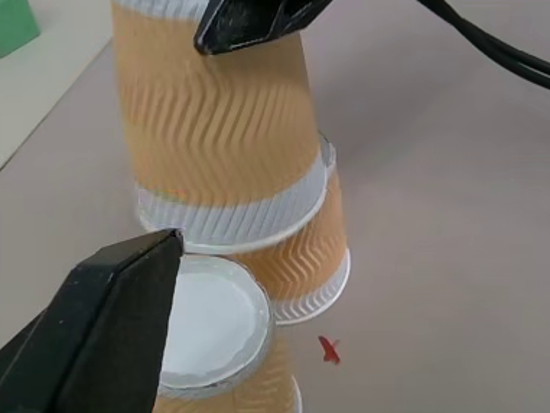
### Please determine how far apart the surface at (384, 355) and the surface at (451, 337) are. Report lengths in inches.
1.4 inches

### How far are the surface at (202, 13) and the surface at (91, 357) from each other (inches)?
3.9 inches

### Hey, which is nearer the camera, the surface at (240, 361) or the surface at (384, 355)?
The surface at (240, 361)

